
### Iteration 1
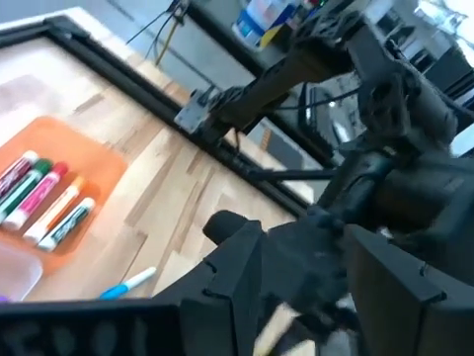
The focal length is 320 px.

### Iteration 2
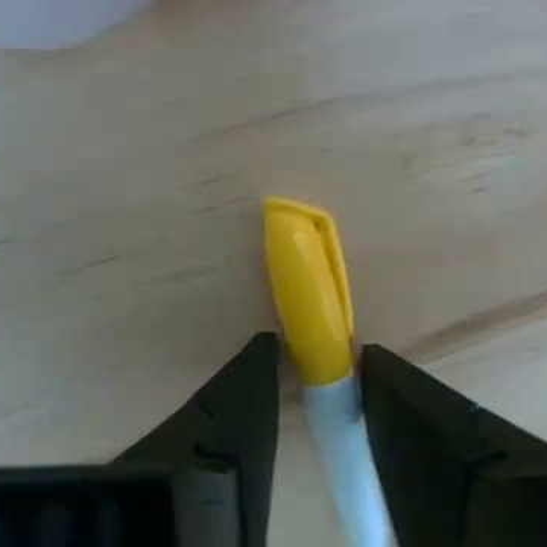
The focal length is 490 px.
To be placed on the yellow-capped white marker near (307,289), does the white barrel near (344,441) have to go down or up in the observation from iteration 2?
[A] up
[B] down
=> A
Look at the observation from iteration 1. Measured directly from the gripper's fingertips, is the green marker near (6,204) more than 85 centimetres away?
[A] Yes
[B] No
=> B
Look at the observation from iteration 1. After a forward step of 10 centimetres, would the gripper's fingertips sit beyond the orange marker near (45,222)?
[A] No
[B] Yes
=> A
